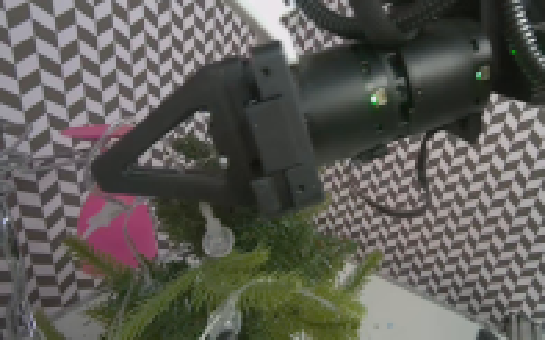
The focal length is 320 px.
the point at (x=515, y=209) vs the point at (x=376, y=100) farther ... point at (x=515, y=209)
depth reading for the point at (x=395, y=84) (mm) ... 144
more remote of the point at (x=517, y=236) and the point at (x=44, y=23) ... point at (x=517, y=236)
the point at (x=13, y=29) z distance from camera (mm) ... 463
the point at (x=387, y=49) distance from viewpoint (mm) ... 145
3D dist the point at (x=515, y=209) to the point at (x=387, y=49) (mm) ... 615
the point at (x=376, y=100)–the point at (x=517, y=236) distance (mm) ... 645
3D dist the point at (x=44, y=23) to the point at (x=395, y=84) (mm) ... 525
